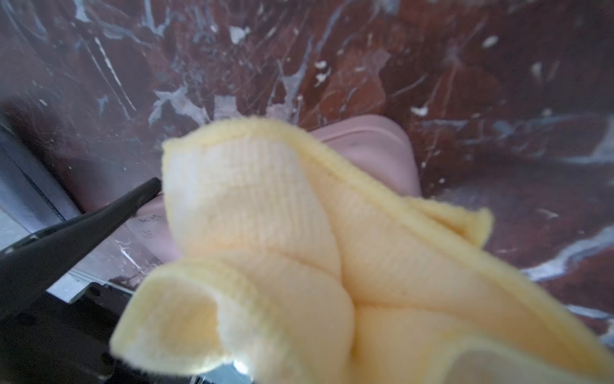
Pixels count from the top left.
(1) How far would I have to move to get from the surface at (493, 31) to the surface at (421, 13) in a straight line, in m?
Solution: about 0.018 metres
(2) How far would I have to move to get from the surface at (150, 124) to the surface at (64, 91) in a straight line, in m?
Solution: about 0.069 metres
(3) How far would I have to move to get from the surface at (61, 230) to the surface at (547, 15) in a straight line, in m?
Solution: about 0.185 metres
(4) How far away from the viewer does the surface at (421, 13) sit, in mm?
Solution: about 57 millimetres
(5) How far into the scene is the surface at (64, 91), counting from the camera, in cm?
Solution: about 13.4 centimetres
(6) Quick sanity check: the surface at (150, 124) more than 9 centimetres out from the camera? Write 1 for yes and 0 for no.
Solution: 1
